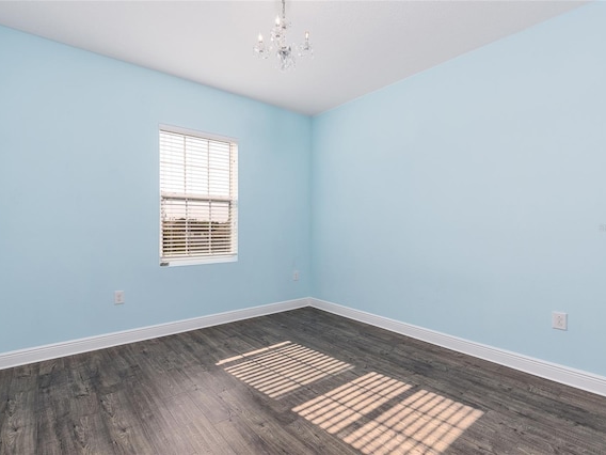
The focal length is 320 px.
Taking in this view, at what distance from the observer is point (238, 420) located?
6.08 feet

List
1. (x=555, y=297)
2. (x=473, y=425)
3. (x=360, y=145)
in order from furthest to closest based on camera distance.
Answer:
(x=360, y=145) > (x=555, y=297) > (x=473, y=425)

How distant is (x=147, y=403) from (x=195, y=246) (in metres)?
1.77

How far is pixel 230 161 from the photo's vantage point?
3782 millimetres

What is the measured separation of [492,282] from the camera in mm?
2702

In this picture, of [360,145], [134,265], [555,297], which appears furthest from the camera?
[360,145]

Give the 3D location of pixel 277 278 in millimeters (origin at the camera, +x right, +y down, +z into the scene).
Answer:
(-331, 659, 4126)

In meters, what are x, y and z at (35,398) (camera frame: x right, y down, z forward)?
(-1.75, 1.12, 2.03)

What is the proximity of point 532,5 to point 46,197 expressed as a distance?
3963 mm

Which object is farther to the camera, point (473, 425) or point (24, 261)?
point (24, 261)

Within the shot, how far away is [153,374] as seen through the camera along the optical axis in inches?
94.2

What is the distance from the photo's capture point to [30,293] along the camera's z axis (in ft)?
8.28

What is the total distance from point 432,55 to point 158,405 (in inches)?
138

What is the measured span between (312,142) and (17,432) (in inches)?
157

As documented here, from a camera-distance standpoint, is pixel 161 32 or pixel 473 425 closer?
pixel 473 425

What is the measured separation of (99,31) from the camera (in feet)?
8.19

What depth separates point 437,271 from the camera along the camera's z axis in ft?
10.1

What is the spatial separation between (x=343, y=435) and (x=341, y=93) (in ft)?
10.9

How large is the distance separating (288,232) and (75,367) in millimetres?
2611

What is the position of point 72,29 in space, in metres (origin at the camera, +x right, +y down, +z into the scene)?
(-1.83, -1.57, 2.47)

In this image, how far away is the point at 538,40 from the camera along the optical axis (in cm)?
244

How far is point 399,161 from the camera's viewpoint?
340 centimetres

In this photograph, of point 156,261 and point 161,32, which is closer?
point 161,32
